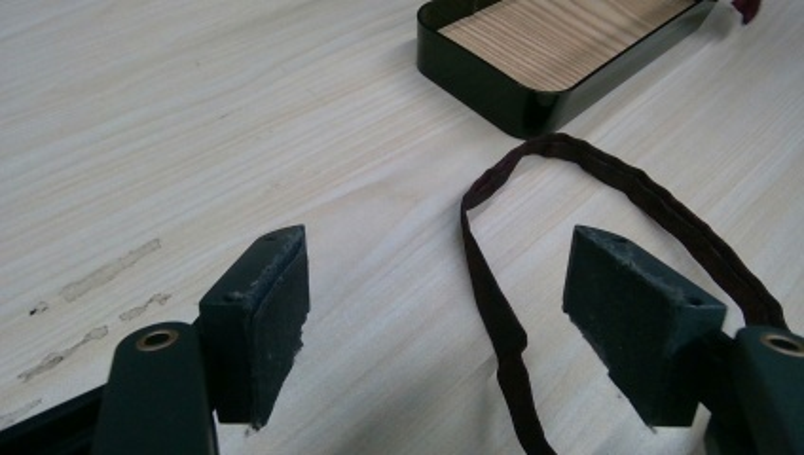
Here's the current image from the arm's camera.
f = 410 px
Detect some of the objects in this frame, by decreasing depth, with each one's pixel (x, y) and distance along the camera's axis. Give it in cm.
1. dark green tray: [518, 110], 20.0 cm
2. dark brown fabric strap: [509, 338], 15.2 cm

